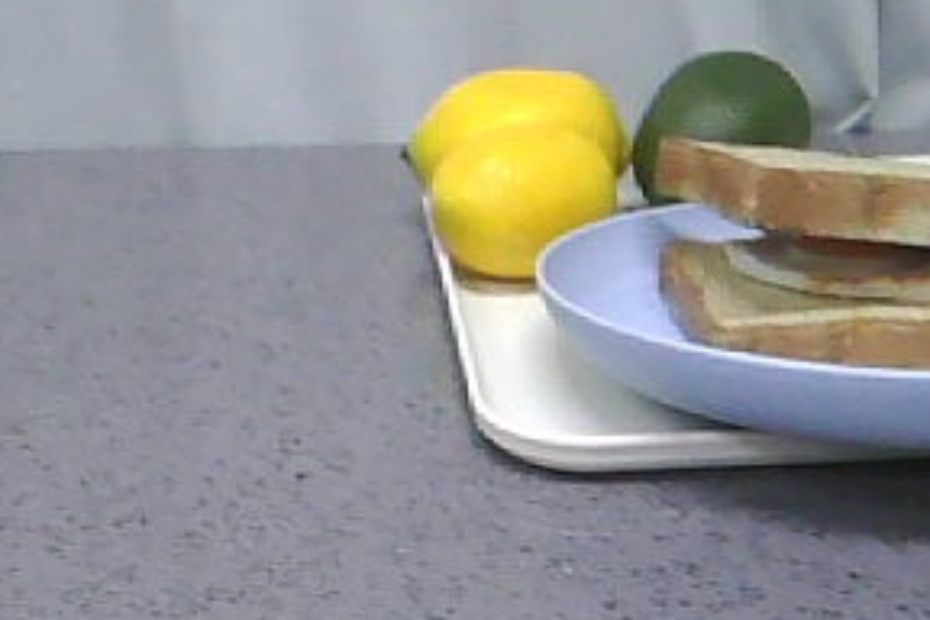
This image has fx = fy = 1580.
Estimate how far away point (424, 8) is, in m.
0.75
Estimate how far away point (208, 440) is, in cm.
49.1
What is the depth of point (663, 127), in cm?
63.1
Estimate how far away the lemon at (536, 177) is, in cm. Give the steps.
Real size ≈ 6.8 cm
Opposite edges: (445, 249), (587, 137)
Apparent size = √((587 - 445)² + (249 - 137)²) = 181 px
Depth = focal length × real size / apparent size = 1580 × 6.8 / 181 = 59.4 cm
